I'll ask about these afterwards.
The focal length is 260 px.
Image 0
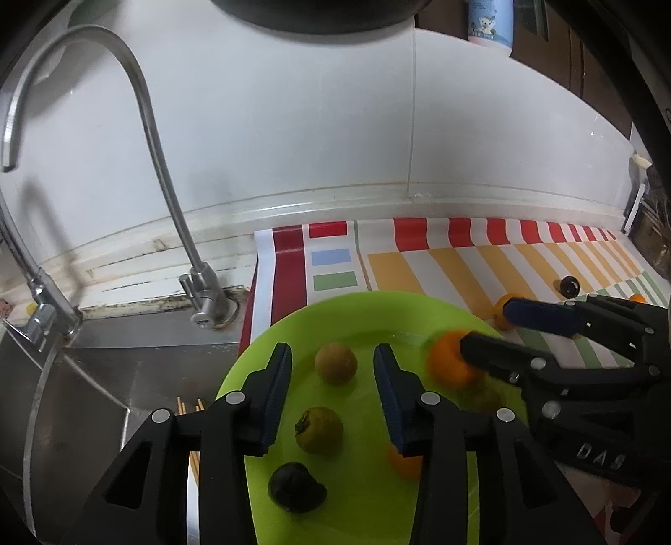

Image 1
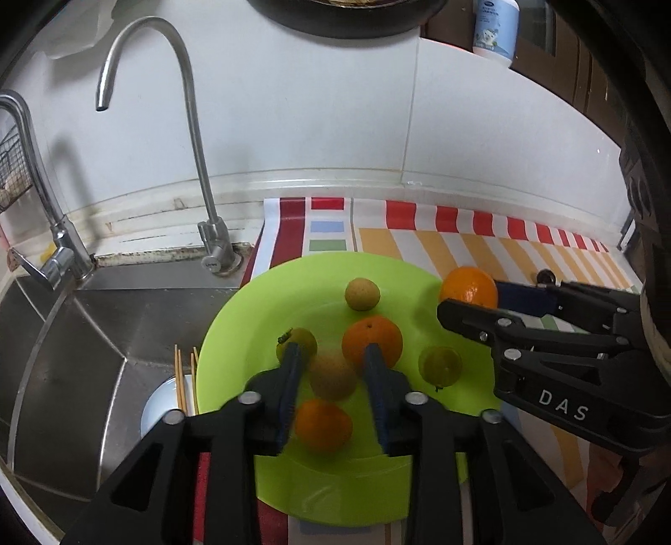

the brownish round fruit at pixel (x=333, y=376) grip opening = 3 centimetres.
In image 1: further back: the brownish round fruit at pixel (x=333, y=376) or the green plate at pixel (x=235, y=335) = The green plate.
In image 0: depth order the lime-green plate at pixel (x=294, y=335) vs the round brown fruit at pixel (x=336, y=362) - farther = The lime-green plate.
